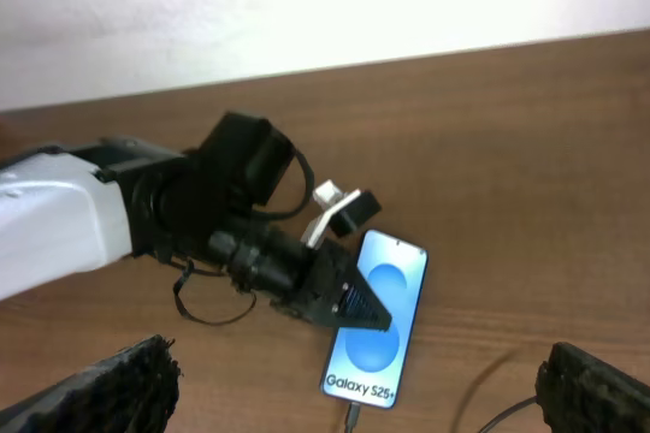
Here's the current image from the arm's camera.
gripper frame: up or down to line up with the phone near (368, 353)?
down
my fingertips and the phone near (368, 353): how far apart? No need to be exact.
296 millimeters
